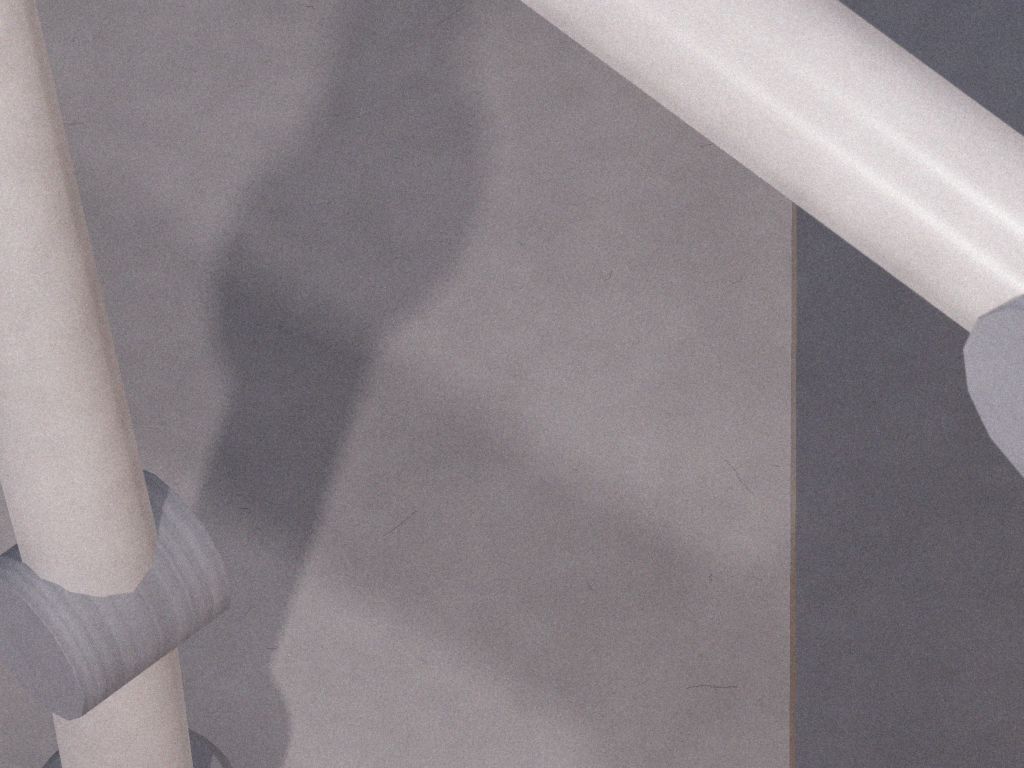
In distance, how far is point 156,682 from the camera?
1.118 metres

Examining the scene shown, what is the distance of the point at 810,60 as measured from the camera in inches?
30.69

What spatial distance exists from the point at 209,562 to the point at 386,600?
0.653 feet

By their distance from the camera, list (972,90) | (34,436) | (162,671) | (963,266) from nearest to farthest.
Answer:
(963,266) → (34,436) → (162,671) → (972,90)

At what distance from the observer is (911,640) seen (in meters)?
2.129

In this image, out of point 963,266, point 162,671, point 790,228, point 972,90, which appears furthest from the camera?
point 972,90

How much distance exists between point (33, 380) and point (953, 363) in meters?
1.318

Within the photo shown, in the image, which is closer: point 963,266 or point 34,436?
point 963,266

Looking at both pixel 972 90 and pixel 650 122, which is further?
pixel 972 90

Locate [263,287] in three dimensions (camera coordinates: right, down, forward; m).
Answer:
(-0.094, -0.037, 1.385)

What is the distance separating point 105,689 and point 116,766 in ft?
0.196

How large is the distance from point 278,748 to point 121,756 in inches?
4.65

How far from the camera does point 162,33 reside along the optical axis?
1476 mm

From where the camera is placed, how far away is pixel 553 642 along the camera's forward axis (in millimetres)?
1276

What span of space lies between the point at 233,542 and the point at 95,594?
0.754 ft

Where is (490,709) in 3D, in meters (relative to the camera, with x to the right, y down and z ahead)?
(-0.007, 0.112, 1.257)

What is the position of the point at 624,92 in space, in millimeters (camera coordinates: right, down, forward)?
(45, -116, 1452)

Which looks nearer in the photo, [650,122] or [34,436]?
[34,436]

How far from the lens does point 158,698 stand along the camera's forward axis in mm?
1125

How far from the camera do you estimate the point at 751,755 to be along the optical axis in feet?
4.081

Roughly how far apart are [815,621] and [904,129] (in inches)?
54.22

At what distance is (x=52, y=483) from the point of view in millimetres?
1043

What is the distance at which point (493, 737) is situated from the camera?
1249mm
